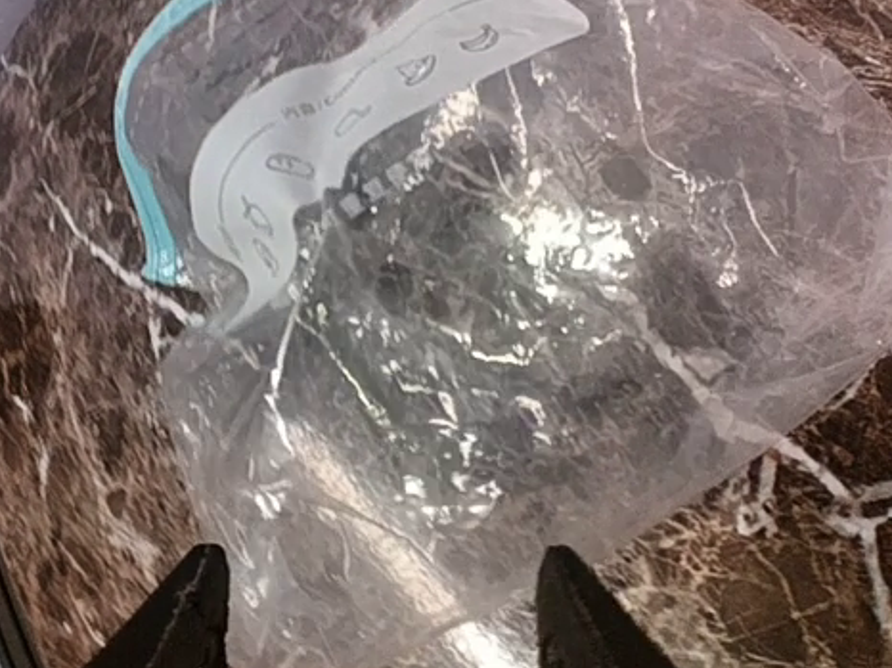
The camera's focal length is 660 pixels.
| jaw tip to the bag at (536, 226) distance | 126 millimetres. |
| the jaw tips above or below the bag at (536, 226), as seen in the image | Below. |
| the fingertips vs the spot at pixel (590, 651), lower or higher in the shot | Higher. |
